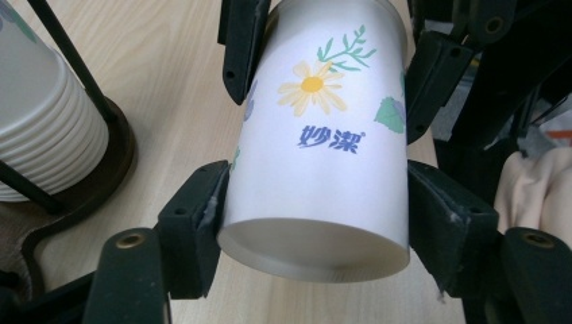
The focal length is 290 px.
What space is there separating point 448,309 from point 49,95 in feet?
0.757

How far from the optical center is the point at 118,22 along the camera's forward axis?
26.5cm

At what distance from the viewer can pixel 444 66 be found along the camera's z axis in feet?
0.297

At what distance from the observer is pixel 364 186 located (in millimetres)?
61

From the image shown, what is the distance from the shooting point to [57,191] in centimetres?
15.9

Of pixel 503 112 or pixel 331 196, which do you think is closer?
pixel 331 196

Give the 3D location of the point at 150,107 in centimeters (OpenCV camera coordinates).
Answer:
(-10.1, -4.1, 21.6)

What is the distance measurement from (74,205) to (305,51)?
0.156 metres

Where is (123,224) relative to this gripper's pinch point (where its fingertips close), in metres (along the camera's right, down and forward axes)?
(-0.104, 0.029, 0.055)

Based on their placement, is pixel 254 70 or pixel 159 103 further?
pixel 159 103

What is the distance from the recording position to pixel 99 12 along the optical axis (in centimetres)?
26.9

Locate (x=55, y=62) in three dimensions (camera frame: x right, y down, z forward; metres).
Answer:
(-0.111, -0.048, 0.139)

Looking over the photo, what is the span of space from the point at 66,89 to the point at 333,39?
137 mm

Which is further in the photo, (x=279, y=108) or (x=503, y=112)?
(x=503, y=112)

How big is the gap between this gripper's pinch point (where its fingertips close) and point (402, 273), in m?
0.101

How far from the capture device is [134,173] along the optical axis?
0.186 metres

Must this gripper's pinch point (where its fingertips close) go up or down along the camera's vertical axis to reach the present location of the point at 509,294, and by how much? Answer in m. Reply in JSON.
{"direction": "down", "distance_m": 0.019}

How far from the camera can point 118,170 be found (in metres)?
0.175

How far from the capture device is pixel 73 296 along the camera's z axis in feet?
0.204

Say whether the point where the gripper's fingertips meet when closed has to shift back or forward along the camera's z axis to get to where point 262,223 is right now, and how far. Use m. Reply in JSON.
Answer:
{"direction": "back", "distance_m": 0.043}

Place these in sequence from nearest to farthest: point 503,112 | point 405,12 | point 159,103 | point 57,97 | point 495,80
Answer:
point 57,97
point 159,103
point 405,12
point 495,80
point 503,112

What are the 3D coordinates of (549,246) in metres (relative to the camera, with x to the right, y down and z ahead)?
(0.052, 0.017, 0.058)

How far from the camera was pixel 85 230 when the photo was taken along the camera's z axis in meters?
0.164

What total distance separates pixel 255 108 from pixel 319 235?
0.120 ft

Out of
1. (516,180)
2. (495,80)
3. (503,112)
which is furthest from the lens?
(503,112)

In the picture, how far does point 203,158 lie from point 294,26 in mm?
134

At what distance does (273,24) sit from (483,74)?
0.389 meters
